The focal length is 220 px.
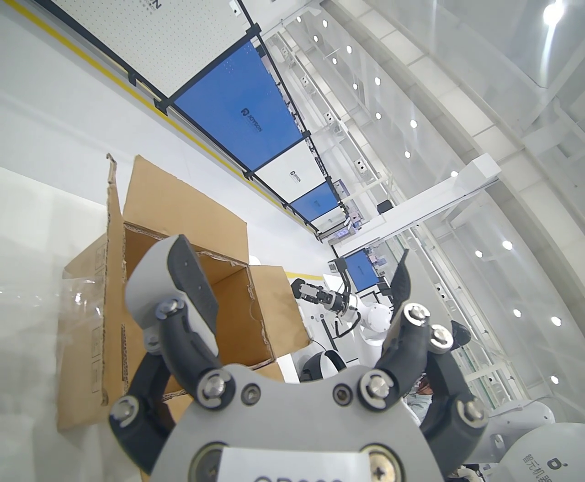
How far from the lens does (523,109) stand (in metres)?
4.99

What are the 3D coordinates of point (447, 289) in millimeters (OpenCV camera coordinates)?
(5265, 1698, 7525)

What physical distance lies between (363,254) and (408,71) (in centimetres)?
581.2

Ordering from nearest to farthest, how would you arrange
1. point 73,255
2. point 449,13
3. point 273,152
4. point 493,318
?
point 73,255
point 273,152
point 449,13
point 493,318

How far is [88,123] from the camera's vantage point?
1173 millimetres

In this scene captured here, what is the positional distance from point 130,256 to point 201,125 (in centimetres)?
248.1

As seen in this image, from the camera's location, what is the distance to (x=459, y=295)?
7480 millimetres

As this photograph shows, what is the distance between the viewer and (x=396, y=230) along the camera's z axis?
6815mm

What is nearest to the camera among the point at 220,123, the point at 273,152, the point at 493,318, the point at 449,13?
the point at 220,123

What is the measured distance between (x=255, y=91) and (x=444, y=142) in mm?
6944

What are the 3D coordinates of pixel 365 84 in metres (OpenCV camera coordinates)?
(2.343, -5.437, 7.345)

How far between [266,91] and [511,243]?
798.2 centimetres

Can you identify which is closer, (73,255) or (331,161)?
(73,255)

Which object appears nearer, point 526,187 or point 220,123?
point 220,123

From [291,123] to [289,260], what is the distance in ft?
6.24

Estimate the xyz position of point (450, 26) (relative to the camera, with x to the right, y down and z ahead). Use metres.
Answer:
(4.105, -5.811, 5.255)

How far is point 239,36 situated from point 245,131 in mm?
965

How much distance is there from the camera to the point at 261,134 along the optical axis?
275.7cm

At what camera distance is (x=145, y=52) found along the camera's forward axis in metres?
1.58

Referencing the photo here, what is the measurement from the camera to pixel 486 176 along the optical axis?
5.51m

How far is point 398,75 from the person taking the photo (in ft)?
22.37

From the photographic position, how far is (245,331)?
0.47m

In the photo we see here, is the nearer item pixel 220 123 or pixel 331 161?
pixel 220 123
